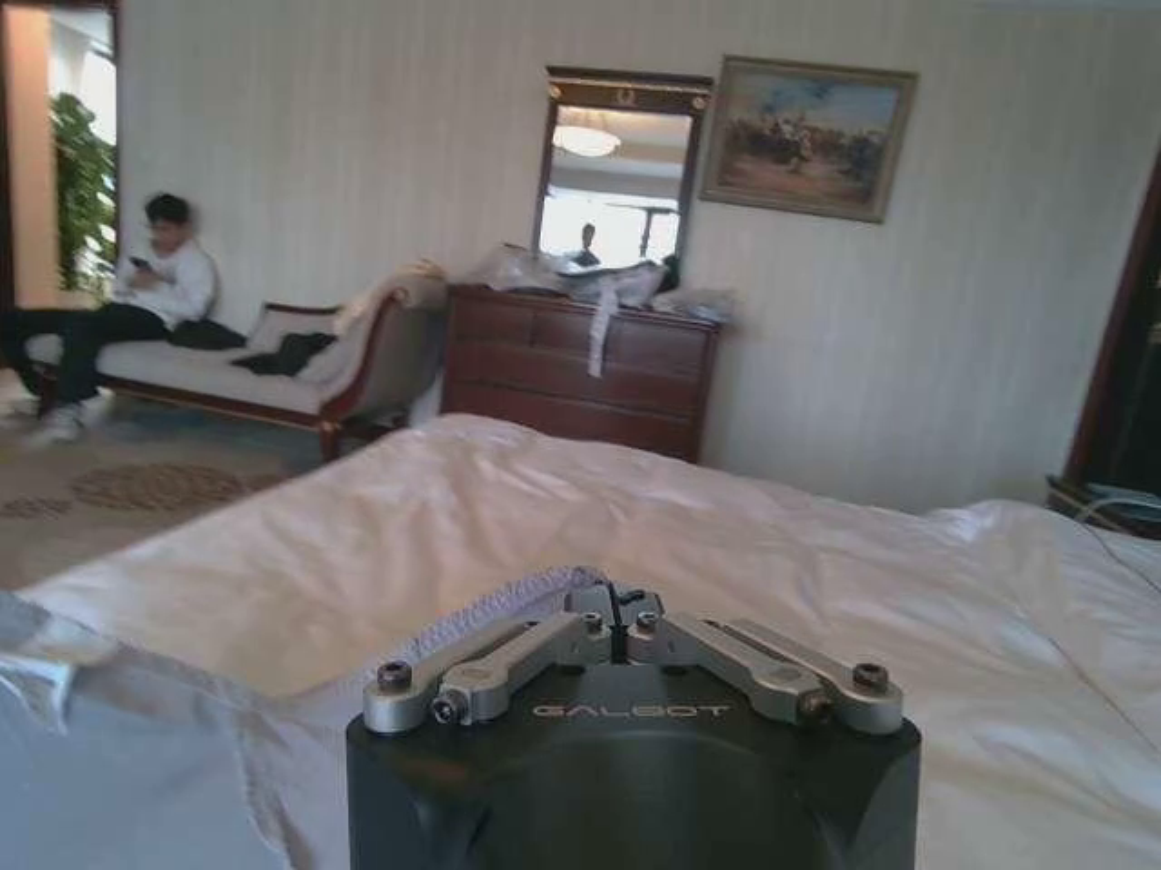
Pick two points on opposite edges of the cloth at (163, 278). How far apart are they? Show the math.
Actual span ~ 39.3 cm
Opposite edges: (157, 254), (175, 324)
Span in the image = sqrt((175 - 157)**2 + (324 - 254)**2) = 72 px
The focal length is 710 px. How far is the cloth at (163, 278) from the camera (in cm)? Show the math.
Depth = focal length * actual span / span in the image = 710 * 39.3 / 72 = 387.5 cm
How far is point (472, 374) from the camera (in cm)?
313.8
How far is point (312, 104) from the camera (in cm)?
357.5
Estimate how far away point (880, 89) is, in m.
3.00
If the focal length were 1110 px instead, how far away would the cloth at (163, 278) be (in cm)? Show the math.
Depth = focal length * actual span / span in the image = 1110 * 39.3 / 72 = 605.9 cm
